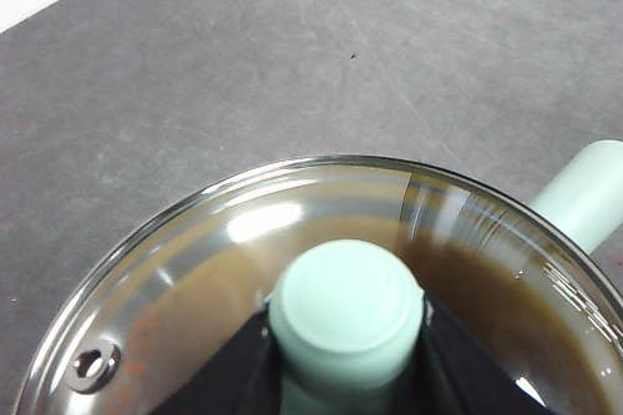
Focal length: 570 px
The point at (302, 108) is 0.0 cm above the table.
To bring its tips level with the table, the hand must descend 17.8 cm.
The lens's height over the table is 28.9 cm.
